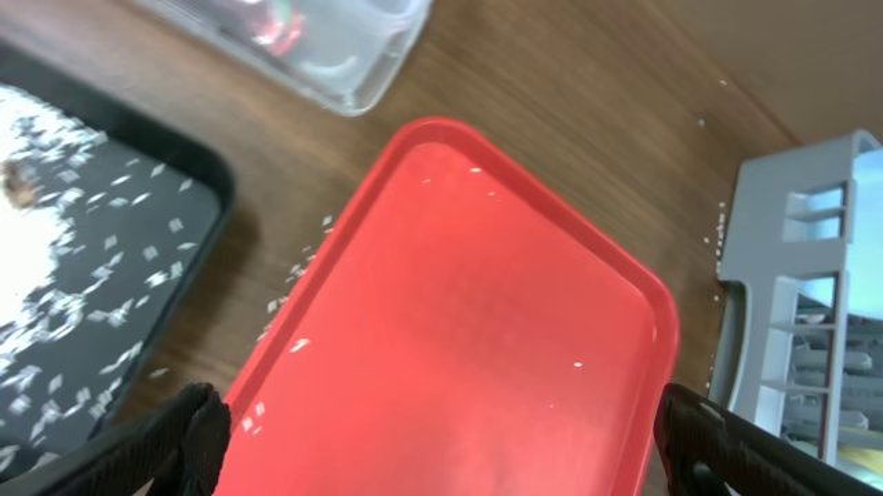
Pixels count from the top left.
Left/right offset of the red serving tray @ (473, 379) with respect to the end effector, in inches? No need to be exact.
right 1
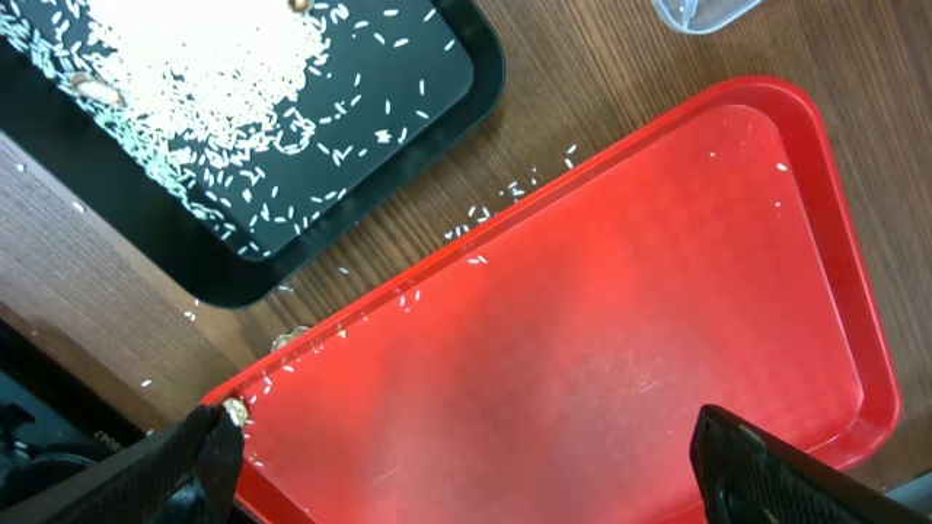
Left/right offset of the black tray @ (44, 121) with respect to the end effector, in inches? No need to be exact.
left 8
